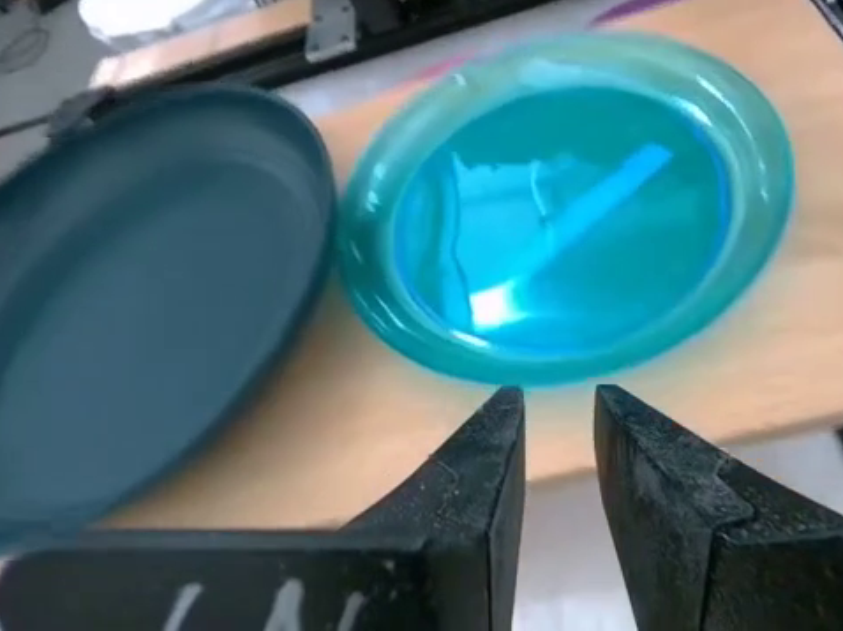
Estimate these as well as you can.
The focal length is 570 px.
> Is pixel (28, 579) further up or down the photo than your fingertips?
down
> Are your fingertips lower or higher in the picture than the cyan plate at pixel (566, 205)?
lower
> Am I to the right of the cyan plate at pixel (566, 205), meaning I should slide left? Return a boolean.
false
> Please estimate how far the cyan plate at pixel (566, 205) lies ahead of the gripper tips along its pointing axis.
117mm
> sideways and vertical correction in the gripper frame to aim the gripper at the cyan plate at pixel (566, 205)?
right 11mm and up 23mm
